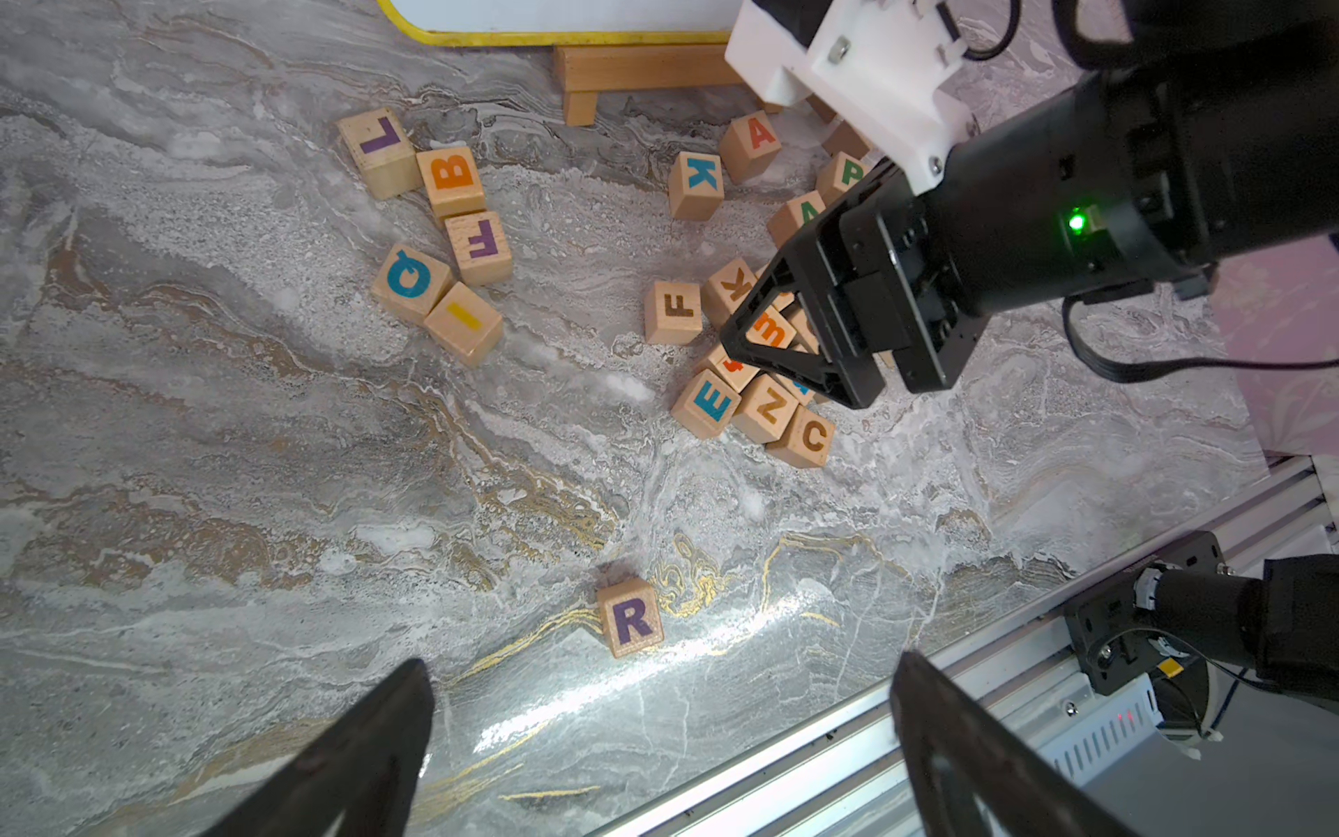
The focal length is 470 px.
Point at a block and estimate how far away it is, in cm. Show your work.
Position in the image: (374, 134)
Opposite edges: (356, 165), (408, 139)
Size in the image = √((408 - 356)² + (165 - 139)²) = 58 px
Actual size ≈ 3.0 cm
Depth = focal length × actual size / size in the image = 470 × 3.0 / 58 = 24.3 cm
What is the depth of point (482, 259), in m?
0.264
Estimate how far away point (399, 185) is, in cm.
27.5
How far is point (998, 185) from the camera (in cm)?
14.4
